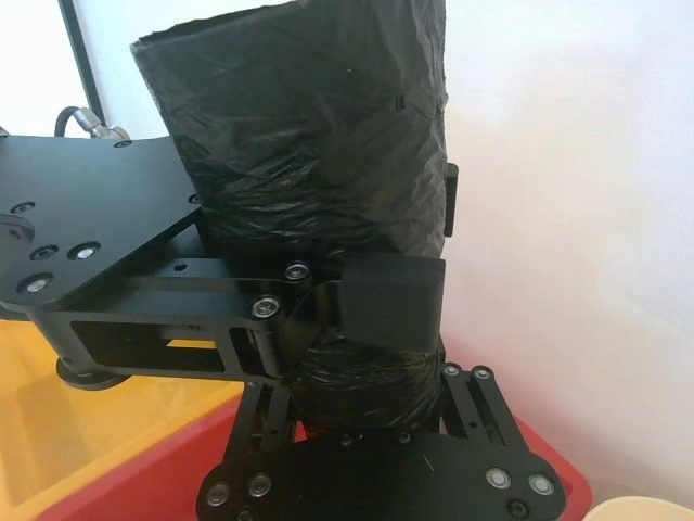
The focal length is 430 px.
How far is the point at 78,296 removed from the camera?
0.277ft

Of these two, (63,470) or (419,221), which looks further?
(63,470)

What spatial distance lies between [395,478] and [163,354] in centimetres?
6.1

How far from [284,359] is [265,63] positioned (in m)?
0.055

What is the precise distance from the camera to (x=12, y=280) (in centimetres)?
8.9

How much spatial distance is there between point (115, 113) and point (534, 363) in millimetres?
745

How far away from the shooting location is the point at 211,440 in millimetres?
258

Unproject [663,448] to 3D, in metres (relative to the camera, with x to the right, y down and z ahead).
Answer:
(0.169, 0.101, 0.227)

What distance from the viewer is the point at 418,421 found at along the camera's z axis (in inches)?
4.90

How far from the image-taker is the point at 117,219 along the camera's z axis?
10.3 cm

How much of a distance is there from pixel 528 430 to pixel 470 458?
18.0cm

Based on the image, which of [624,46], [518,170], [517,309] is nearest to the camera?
[624,46]

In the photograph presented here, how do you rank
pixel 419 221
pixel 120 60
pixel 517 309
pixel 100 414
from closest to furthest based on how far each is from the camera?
1. pixel 419 221
2. pixel 517 309
3. pixel 100 414
4. pixel 120 60

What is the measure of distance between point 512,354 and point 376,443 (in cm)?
20.4

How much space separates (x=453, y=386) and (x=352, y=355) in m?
0.052

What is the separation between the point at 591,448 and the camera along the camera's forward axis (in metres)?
0.264

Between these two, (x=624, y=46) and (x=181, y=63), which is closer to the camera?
(x=181, y=63)

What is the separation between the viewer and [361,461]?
0.107 meters

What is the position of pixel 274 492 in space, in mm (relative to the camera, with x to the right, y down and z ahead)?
(-18, 55, 101)

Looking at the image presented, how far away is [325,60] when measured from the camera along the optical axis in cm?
7.0

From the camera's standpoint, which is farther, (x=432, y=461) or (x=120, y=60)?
(x=120, y=60)

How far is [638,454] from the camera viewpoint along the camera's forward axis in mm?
240

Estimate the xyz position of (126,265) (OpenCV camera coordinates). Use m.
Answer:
(-0.048, 0.001, 0.091)
